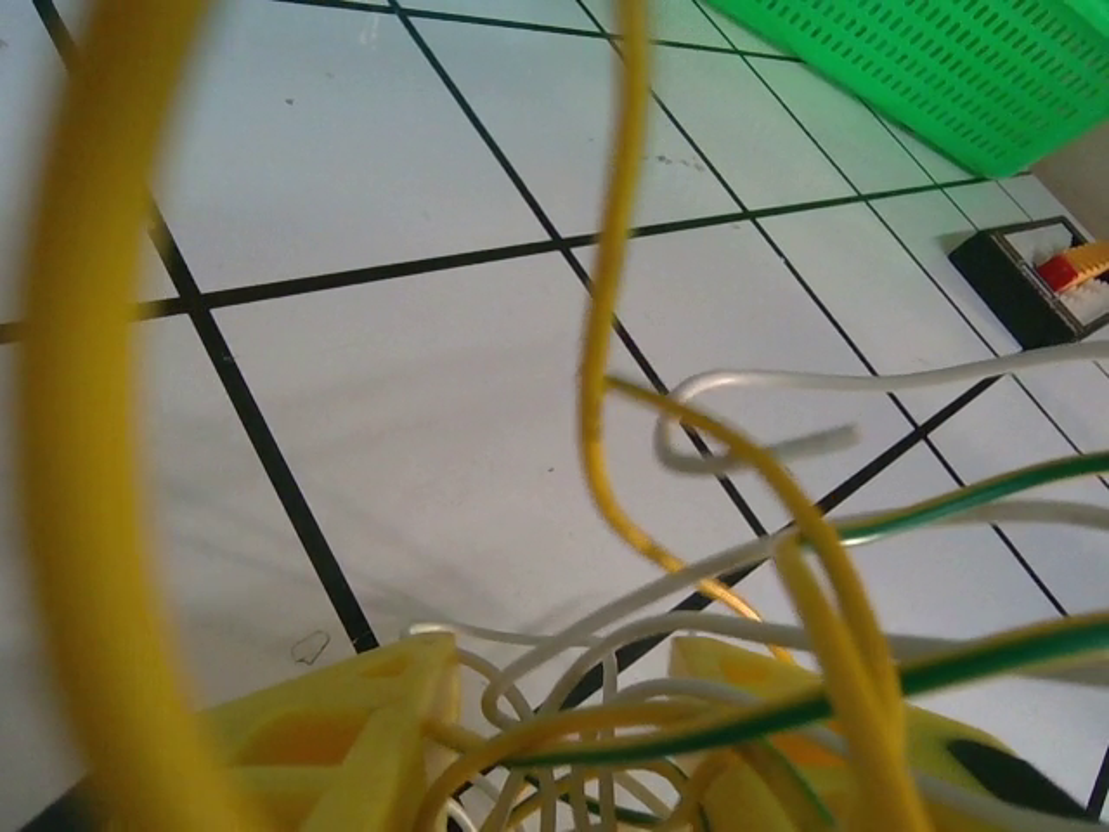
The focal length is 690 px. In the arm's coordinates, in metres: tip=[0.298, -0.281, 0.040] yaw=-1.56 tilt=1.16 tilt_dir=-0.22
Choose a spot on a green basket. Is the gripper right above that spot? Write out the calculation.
Green basket: pixel (995, 82)
Where the gripper would land: (479, 716)
Gap right in the image ≈ 0.246 m
Gap up in the image ≈ 0.333 m
Image right, in the arm's axes = (cos(yaw), sin(yaw)) = (cos(-1.56), sin(-1.56)) = (0.011, -1.000)
Image up, in the arm's axes = (-sin(yaw), cos(yaw)) = (1.000, 0.011)
Move = gap right × image right + gap up × image up = 0.246 × (0.011, -1.000) + 0.333 × (1.000, 0.011) = (0.336, -0.242) m
Target = tip + move = (0.298, -0.281) + (0.336, -0.242) = (0.634, -0.523) m
Distance to move = √(0.336² + (-0.242)²) = 0.414 m
Lined up (within 0.02 m)? 0.414 ≥ 0.02, so no
